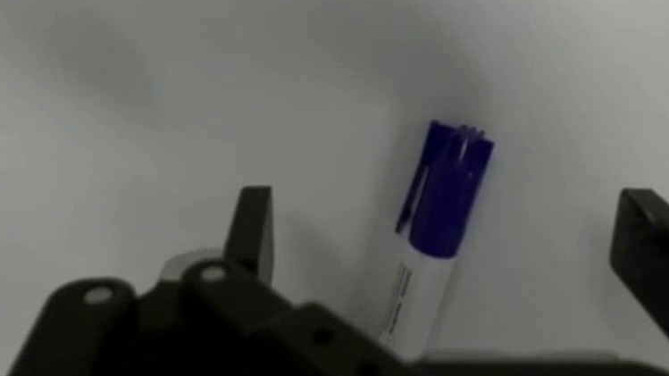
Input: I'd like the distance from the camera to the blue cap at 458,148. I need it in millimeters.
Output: 183 mm.
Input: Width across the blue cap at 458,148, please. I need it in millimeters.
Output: 19 mm.
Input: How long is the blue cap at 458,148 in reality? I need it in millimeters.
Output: 39 mm.
